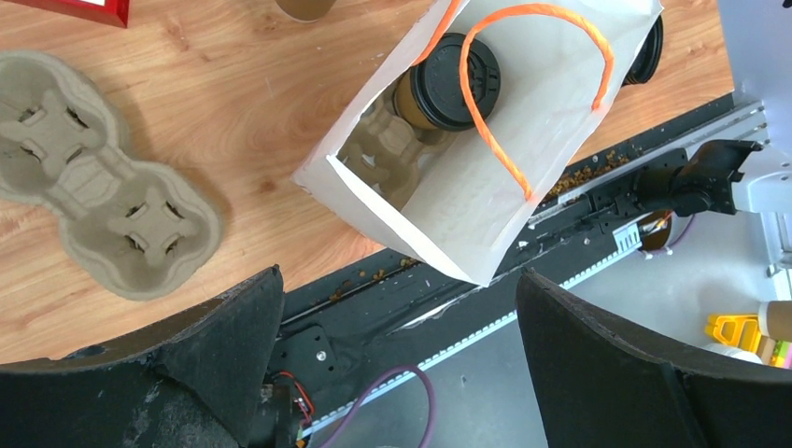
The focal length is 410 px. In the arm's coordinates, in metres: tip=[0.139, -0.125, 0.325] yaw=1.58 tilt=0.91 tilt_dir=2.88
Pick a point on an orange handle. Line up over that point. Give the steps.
Orange handle: pixel (504, 159)
Going straight down, the gripper lands at: (307, 234)
Offset right in the picture ≈ 0.073 m
Offset up in the picture ≈ 0.053 m
Picture right, in the arm's axes = (cos(yaw), sin(yaw)) = (cos(1.58), sin(1.58)) = (-0.009, 1.000)
Picture up, in the arm's axes = (-sin(yaw), cos(yaw)) = (-1.000, -0.009)
Move = offset right × picture right + offset up × picture up = 0.073 × (-0.009, 1.000) + 0.053 × (-1.000, -0.009) = (-0.054, 0.073) m
New position = tip + move = (0.139, -0.125) + (-0.054, 0.073) = (0.085, -0.052) m
Length of the move = √((-0.054)² + 0.073²) = 0.091 m
Lined up before moving (within 0.02 m)? 0.091 ≥ 0.02, so no
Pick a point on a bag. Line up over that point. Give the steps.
Bag: pixel (441, 205)
Going straight down, the gripper lands at: (307, 234)
Offset right in the picture ≈ 0.095 m
Offset up in the picture ≈ 0.031 m
Picture right, in the arm's axes = (cos(yaw), sin(yaw)) = (cos(1.58), sin(1.58)) = (-0.009, 1.000)
Picture up, in the arm's axes = (-sin(yaw), cos(yaw)) = (-1.000, -0.009)
Move = offset right × picture right + offset up × picture up = 0.095 × (-0.009, 1.000) + 0.031 × (-1.000, -0.009) = (-0.032, 0.095) m
New position = tip + move = (0.139, -0.125) + (-0.032, 0.095) = (0.107, -0.030) m
Length of the move = √((-0.032)² + 0.095²) = 0.100 m
Lined up before moving (within 0.02 m)? 0.100 ≥ 0.02, so no
